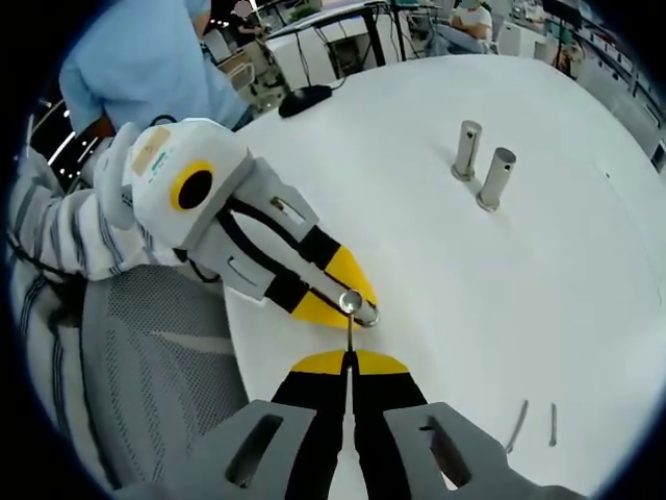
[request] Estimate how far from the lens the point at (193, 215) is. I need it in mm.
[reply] 86 mm.
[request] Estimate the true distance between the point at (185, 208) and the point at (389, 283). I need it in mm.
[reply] 154 mm.
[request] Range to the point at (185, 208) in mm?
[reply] 81 mm.
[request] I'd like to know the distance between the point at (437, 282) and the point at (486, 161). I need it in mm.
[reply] 159 mm.
